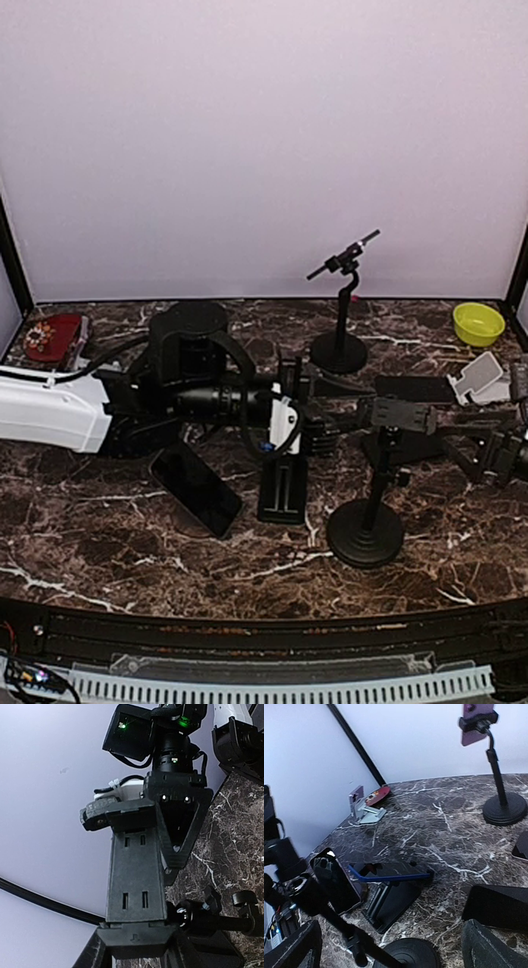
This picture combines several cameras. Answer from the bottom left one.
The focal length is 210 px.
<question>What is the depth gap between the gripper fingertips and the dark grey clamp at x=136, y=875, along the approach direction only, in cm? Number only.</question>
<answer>1.8</answer>
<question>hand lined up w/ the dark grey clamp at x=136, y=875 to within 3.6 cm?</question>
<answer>yes</answer>
